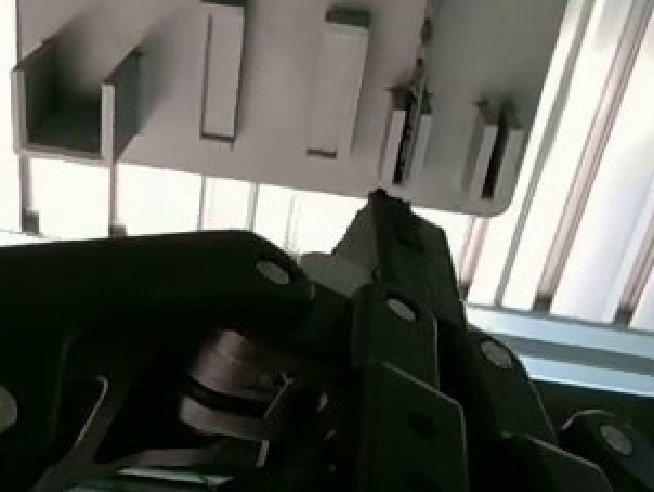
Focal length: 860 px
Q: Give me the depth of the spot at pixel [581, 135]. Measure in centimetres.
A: 36 centimetres
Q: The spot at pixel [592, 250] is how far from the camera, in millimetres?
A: 386 millimetres
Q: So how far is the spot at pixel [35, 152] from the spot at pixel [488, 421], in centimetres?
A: 26 centimetres
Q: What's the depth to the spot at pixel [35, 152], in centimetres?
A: 33 centimetres
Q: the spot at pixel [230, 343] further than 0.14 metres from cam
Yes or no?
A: no
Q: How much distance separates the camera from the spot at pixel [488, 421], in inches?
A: 4 inches
